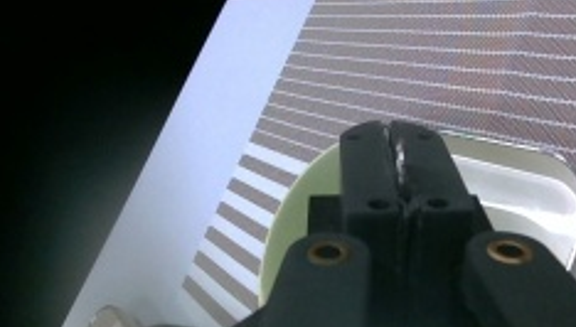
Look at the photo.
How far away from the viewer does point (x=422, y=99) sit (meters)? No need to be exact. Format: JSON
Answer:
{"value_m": 0.34}
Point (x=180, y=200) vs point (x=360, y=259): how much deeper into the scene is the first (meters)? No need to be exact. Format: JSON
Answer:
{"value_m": 0.45}
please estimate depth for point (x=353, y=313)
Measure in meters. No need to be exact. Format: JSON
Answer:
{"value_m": 0.06}
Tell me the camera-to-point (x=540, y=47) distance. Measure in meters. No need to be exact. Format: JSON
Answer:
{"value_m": 0.28}
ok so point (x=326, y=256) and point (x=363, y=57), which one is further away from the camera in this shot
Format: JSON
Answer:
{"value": "point (x=363, y=57)"}
